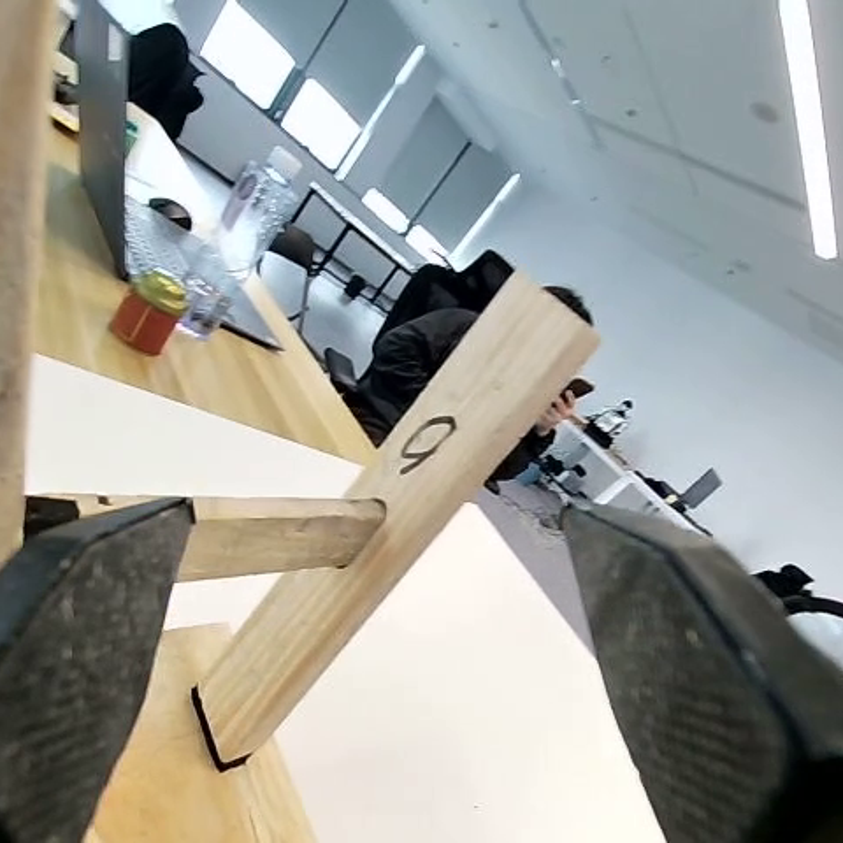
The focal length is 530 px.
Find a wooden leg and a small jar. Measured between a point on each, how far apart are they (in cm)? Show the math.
Wooden leg: pixel (482, 396), depth ≈ 17.5 cm
Small jar: pixel (146, 317), depth ≈ 49.0 cm
Difference across the image ≈ 26.3 cm
Depth difference = 49.0 − 17.5 = 31.5 cm
Total distance = √(difference across the image² + depth difference²) = √(26.3² + 31.5²) = 41.0 cm
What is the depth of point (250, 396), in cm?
58.2
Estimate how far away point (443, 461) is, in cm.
18.0
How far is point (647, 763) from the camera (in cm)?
7.1
